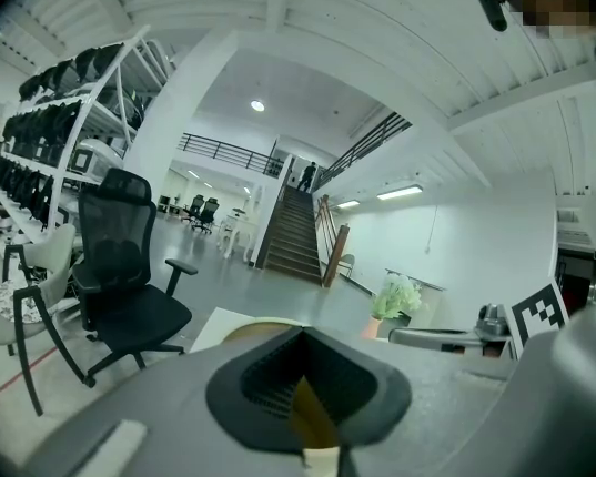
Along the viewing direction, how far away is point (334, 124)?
523.5 centimetres
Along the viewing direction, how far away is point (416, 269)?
249.4 centimetres
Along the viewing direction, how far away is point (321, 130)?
527.5 centimetres
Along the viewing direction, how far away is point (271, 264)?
305.8 centimetres
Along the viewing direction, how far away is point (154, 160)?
87.9 centimetres
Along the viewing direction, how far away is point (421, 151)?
184.1 centimetres
